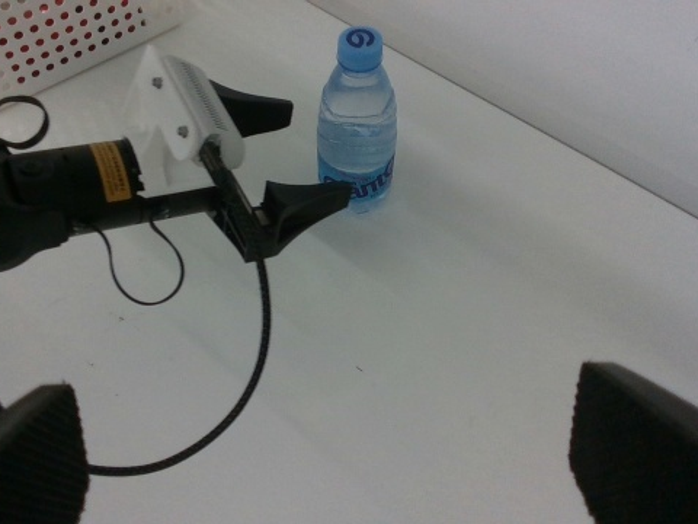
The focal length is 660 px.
Relative to the gripper, the bottle is on the right.
